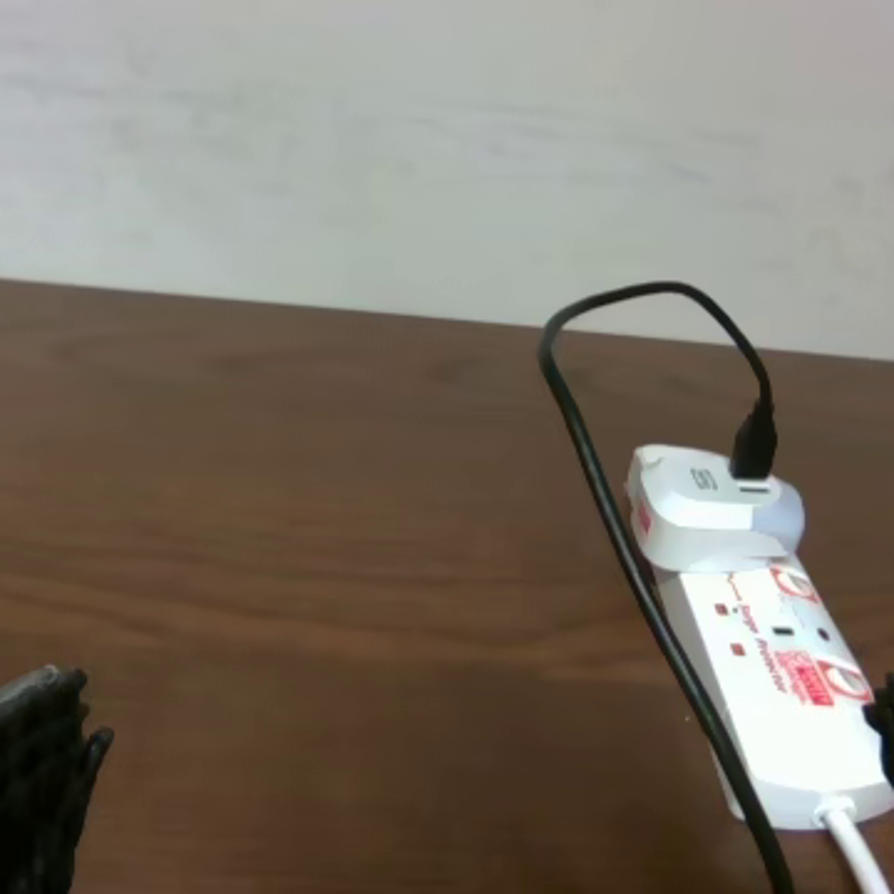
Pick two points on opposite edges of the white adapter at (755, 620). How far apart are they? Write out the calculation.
Physical size: about 15.7 cm
Edge pixels: (692, 450), (828, 813)
Size in pixels = sqrt((828 - 692)^2 + (813 - 450)^2) = 388 px
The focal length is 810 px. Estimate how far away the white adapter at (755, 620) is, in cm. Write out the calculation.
Depth = focal length * physical size / size in pixels = 810 * 15.7 / 388 = 32.8 cm
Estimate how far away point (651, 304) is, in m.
0.620
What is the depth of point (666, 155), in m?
0.559
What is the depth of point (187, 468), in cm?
41.7
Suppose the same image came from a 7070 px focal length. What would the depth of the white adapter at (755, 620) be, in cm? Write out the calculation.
Depth = focal length * physical size / size in pixels = 7070 * 15.7 / 388 = 286.1 cm
